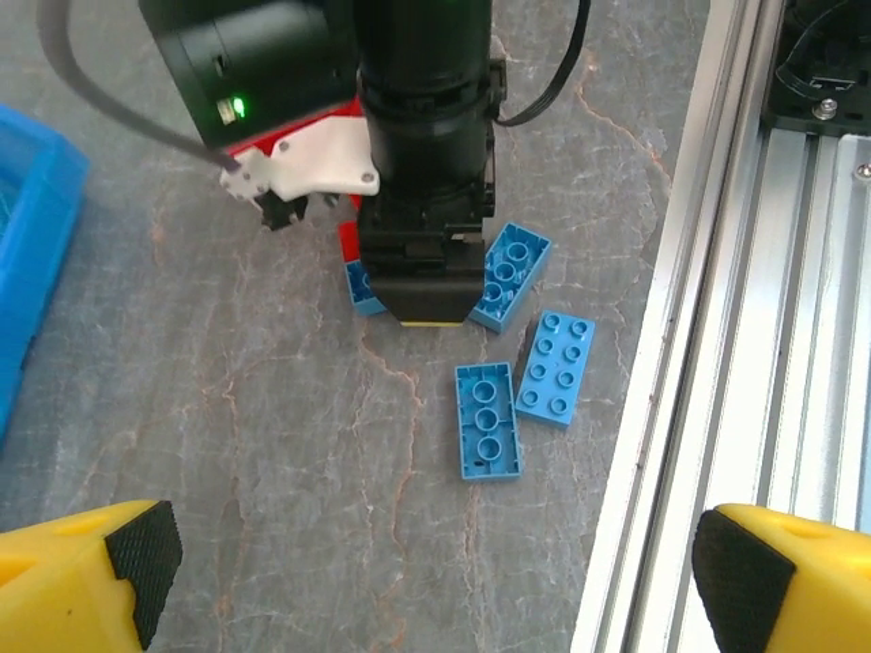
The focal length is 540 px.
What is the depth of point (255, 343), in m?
0.361
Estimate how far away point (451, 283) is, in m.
0.272
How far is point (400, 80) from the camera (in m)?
0.206
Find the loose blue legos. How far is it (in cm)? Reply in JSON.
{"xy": [487, 421], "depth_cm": 30.5}
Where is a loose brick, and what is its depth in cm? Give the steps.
Position in the image: (554, 367)
Edge pixels: (542, 418), (569, 315)
Size in pixels = √((569 - 542)² + (418 - 315)²) = 106 px
True size ≈ 6.4 cm
Distance from the camera = focal length × true size / size in pixels = 540 × 6.4 / 106 = 32.6 cm
